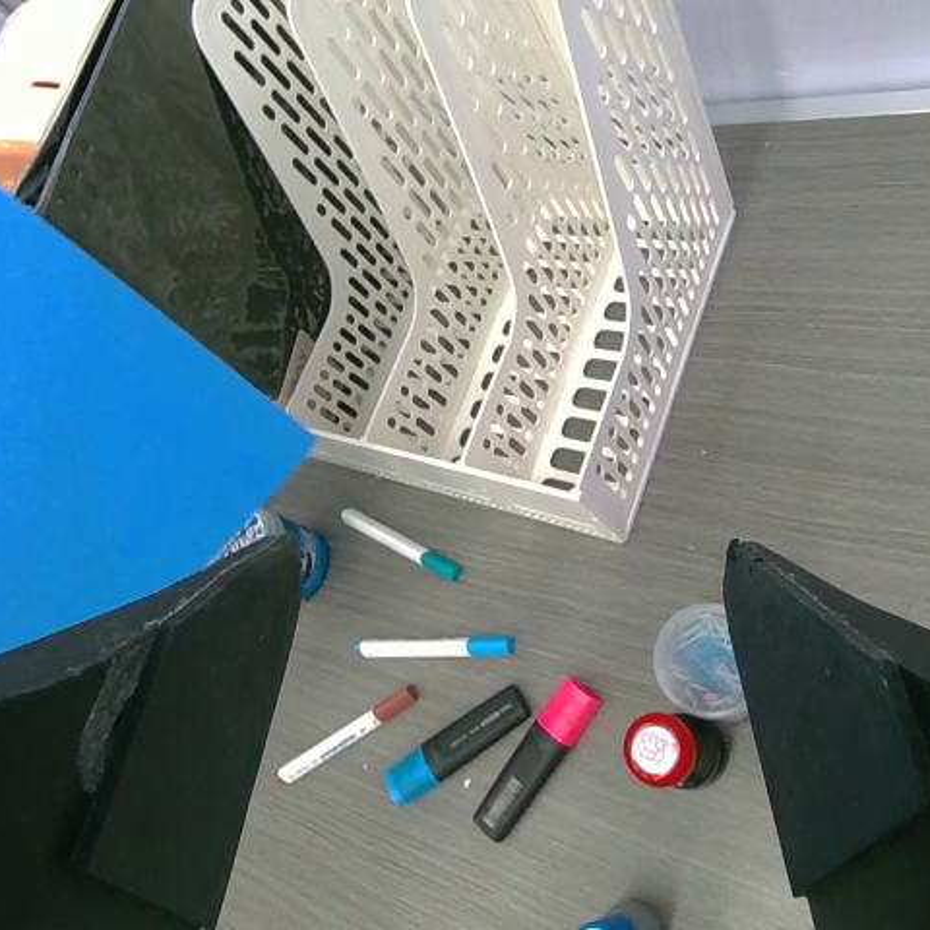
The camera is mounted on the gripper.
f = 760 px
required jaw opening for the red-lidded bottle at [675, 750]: 3.4cm
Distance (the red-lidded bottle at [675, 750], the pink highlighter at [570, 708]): 9.9cm
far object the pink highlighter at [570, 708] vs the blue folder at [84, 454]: the pink highlighter
